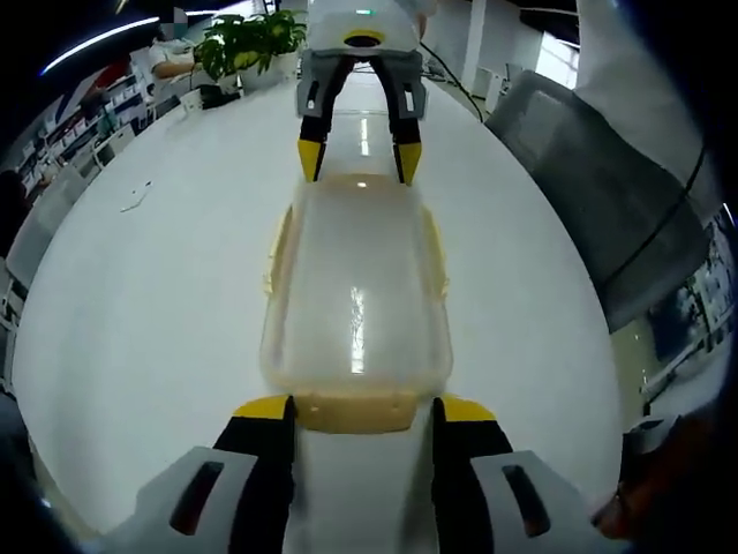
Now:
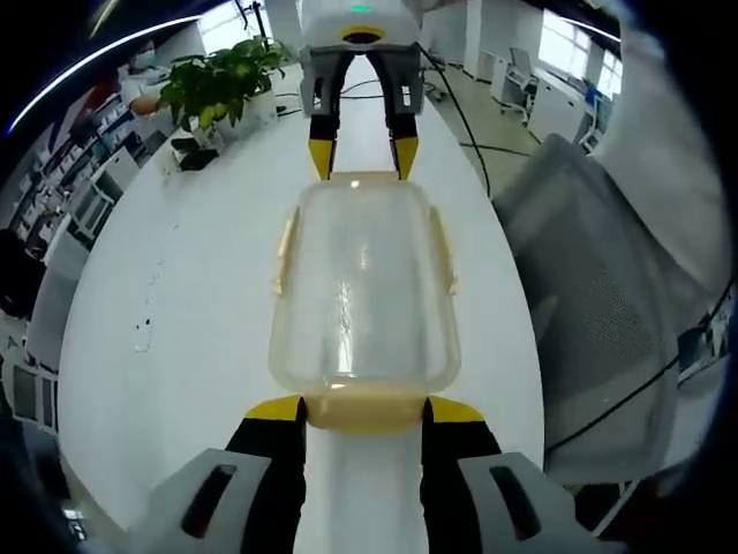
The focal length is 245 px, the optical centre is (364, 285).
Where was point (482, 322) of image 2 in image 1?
[491, 168]
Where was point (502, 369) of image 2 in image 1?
[521, 199]
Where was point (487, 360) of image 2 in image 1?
[504, 189]
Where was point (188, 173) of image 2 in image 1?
[209, 110]
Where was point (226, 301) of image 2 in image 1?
[244, 150]
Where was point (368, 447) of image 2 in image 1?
[397, 233]
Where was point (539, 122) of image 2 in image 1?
[528, 135]
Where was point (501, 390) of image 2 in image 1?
[526, 213]
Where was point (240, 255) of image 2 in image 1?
[263, 129]
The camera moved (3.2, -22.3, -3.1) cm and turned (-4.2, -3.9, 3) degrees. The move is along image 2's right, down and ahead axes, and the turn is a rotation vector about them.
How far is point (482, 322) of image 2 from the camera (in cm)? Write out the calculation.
Same point in image 1: (491, 168)
Lens distortion: too large to triangulate
Estimated depth ≈ 26.7 cm
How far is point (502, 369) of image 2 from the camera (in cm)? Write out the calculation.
Same point in image 1: (521, 199)
Lens distortion: too large to triangulate
Estimated depth ≈ 23.8 cm
